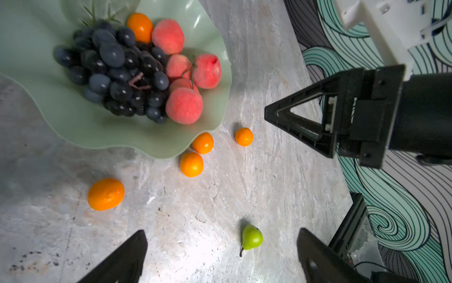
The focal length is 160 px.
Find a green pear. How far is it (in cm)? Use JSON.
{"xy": [252, 235], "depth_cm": 24.9}
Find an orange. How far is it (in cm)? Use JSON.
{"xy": [106, 193], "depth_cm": 15.8}
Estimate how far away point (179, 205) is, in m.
0.222
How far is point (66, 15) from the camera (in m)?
0.166
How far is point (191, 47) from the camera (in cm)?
24.4
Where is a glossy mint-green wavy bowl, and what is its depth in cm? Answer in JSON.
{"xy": [38, 24], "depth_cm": 14.4}
